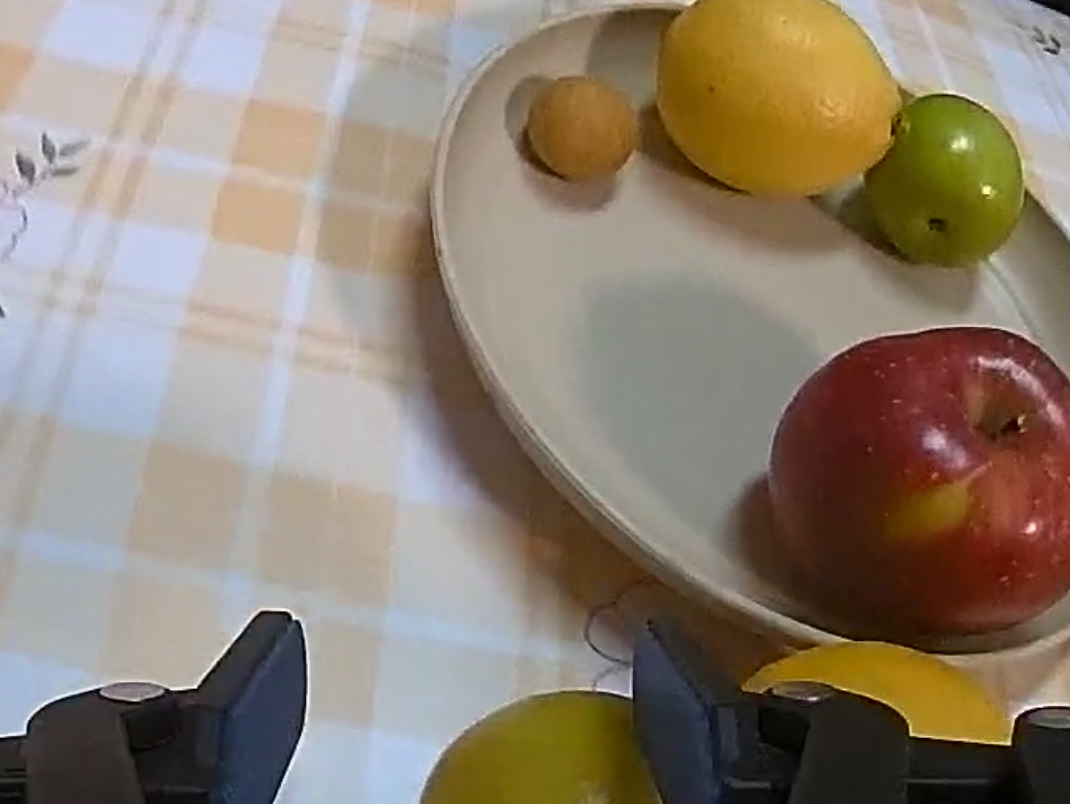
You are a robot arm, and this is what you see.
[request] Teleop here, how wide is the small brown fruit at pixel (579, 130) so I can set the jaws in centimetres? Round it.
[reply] 3 cm
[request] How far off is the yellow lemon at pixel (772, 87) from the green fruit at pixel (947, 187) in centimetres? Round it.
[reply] 6 cm
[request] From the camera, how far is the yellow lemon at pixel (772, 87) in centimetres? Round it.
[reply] 28 cm
